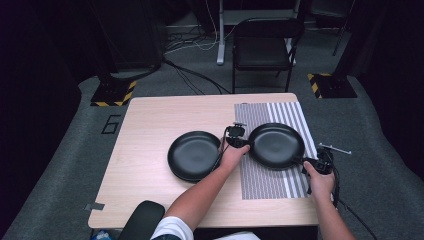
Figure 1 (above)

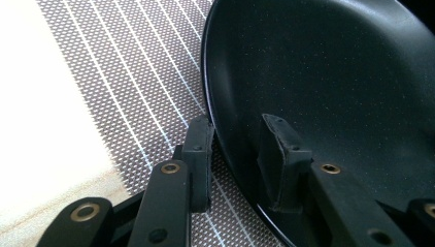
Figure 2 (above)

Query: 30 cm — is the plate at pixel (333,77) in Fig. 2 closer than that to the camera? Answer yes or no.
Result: yes
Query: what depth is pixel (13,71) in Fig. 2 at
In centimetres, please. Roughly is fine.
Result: 10 cm
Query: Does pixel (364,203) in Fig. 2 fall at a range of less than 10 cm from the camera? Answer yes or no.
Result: yes
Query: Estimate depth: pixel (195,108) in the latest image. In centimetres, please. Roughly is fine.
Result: 13 cm
